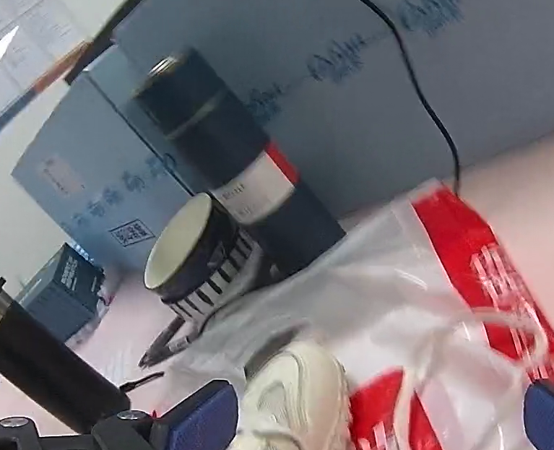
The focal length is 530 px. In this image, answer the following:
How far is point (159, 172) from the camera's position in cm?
61.6

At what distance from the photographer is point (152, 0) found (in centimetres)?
44.0

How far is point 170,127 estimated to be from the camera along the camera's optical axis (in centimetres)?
41.4

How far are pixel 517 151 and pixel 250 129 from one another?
0.727ft

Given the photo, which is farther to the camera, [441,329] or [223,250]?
[223,250]

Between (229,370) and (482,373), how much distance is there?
0.207 meters

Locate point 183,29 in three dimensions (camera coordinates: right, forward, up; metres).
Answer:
(-0.086, 0.450, 0.171)

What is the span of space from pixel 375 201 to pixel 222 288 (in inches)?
6.63

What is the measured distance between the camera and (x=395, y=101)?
0.424 metres

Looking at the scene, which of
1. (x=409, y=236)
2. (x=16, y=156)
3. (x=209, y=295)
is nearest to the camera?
(x=409, y=236)

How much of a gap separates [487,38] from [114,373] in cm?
56.7

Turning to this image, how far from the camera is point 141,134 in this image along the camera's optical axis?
1.913ft

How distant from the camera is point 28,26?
2347 mm

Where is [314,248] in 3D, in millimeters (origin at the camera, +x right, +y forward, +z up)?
(32, 464, -20)

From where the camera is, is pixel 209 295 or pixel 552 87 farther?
pixel 209 295

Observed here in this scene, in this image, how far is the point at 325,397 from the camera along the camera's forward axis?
30.3 centimetres

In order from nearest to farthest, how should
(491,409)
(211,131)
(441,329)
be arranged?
(491,409) → (441,329) → (211,131)

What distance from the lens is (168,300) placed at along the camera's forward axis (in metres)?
0.533

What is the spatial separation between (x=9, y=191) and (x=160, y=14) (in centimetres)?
206.0

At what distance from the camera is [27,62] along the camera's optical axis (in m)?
2.332

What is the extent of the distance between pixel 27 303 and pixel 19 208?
1572mm

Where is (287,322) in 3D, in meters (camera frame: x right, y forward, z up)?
(0.007, 0.400, -0.072)

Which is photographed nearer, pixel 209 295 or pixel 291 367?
pixel 291 367
